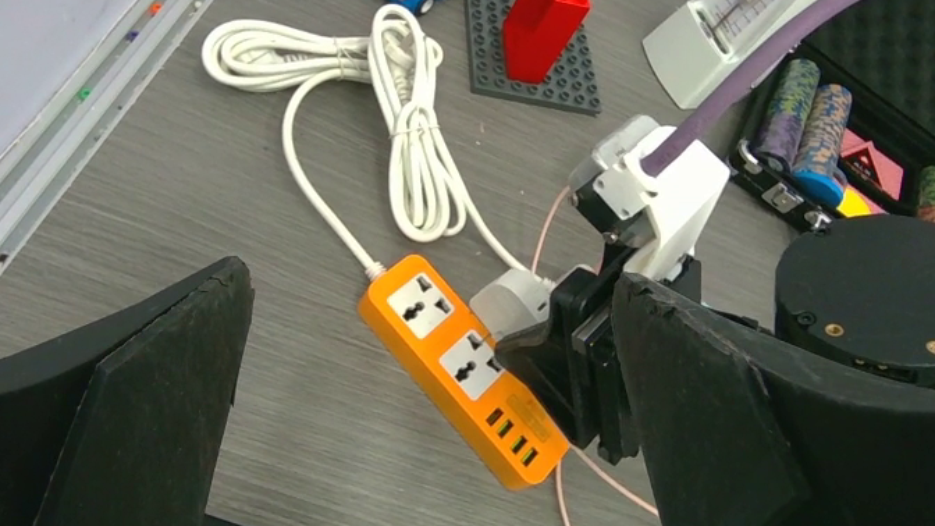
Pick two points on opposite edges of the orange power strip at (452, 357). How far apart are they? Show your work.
Real span ≈ 15.9 cm
Edge pixels: (382, 274), (550, 473)
Span in pixels = sqrt((550 - 382)^2 + (473 - 274)^2) = 260 px
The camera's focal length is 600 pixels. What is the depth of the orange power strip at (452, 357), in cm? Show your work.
Distance from the camera = focal length * real span / span in pixels = 600 * 15.9 / 260 = 36.7 cm
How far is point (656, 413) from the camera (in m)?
0.117
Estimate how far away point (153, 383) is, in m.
0.097
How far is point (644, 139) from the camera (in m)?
0.233
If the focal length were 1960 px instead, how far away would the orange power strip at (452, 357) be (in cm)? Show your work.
Distance from the camera = focal length * real span / span in pixels = 1960 * 15.9 / 260 = 119.9 cm
